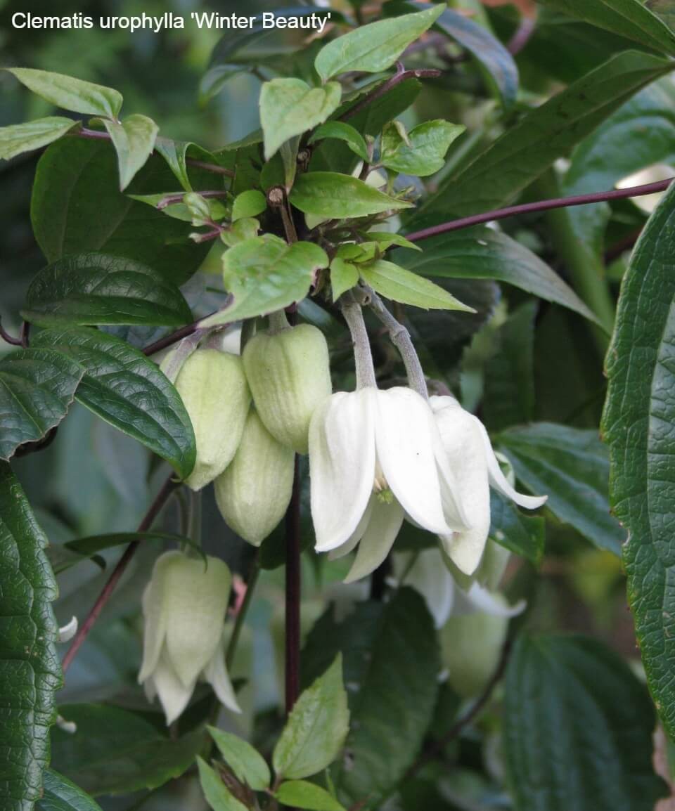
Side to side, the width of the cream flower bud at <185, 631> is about two centimetres.
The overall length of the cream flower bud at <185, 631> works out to four centimetres.
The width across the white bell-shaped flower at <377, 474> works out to three centimetres.
